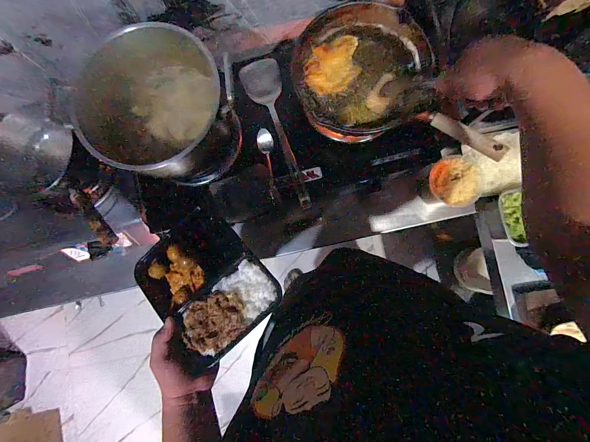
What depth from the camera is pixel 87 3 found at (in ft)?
1.67

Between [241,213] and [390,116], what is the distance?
402mm

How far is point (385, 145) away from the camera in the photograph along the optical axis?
0.68m

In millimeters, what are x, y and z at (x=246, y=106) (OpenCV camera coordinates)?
(-114, -271, 654)

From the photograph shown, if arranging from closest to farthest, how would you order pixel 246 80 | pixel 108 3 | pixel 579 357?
pixel 579 357 → pixel 108 3 → pixel 246 80

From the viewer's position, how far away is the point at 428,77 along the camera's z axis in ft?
1.87

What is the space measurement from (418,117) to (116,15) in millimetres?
624

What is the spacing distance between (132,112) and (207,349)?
0.48 m

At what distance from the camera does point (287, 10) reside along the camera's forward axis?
0.61m

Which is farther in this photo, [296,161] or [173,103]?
[296,161]

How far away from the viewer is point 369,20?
1.984 ft

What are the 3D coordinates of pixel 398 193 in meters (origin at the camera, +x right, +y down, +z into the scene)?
(0.264, -0.071, 0.708)

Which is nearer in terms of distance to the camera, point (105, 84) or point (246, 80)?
point (105, 84)

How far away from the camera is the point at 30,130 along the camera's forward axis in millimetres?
663

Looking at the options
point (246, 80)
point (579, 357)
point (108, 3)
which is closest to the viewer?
point (579, 357)

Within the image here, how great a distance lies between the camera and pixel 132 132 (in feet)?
1.80

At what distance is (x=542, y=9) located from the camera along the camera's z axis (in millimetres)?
387

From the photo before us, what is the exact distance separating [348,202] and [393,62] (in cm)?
32.9

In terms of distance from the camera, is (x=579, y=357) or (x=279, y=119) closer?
(x=579, y=357)

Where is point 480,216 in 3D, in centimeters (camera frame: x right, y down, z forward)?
(47.9, -1.0, 71.2)

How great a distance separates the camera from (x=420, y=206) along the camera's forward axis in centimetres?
71.8

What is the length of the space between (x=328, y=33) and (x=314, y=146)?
24.2 cm
